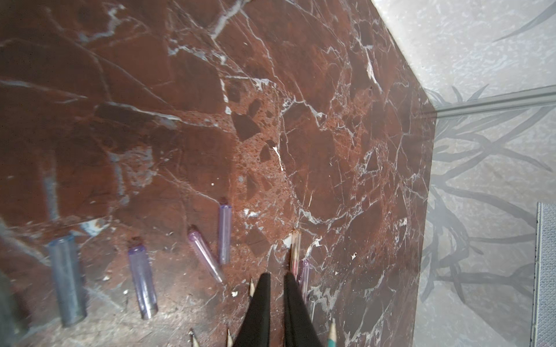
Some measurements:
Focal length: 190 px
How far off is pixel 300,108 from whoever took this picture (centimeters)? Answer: 22.9 centimeters
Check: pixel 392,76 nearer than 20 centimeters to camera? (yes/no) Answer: No
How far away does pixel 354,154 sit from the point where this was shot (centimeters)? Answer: 31.1 centimeters
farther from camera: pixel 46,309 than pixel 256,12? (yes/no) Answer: No
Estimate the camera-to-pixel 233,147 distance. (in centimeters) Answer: 17.8 centimeters
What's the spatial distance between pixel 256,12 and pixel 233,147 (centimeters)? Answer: 12.5 centimeters
